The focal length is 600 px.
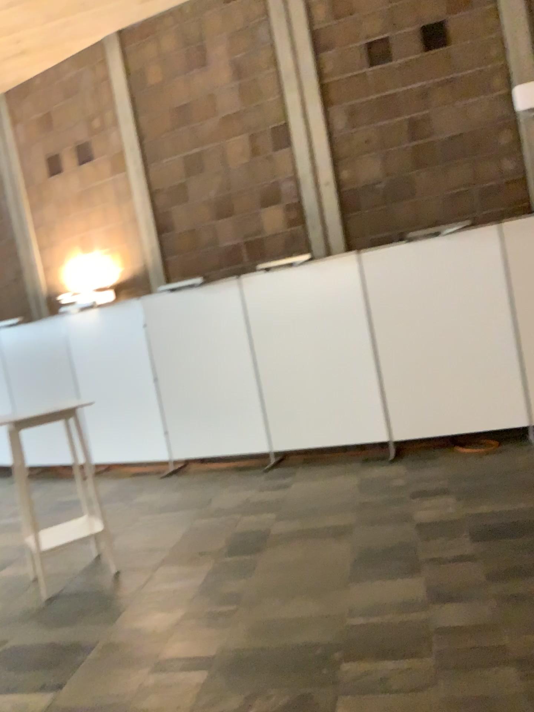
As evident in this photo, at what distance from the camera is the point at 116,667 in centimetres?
288

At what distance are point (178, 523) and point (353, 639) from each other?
7.46 ft

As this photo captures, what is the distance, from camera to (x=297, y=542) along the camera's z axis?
13.0 ft

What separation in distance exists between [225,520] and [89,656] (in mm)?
1741

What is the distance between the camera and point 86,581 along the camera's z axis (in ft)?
13.0

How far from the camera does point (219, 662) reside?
2777 millimetres

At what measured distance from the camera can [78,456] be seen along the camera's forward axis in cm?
401

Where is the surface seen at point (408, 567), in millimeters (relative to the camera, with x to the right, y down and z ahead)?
(796, 1218, 3324)

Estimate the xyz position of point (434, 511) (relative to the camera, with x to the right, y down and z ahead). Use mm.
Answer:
(1142, 1111, 4062)

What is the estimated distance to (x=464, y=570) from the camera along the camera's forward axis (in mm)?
3184

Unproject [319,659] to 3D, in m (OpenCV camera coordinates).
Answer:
(0.24, 1.38, 2.66)

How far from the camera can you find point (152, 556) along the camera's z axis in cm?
414

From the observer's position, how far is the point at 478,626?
2680mm

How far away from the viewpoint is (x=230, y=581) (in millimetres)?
3574
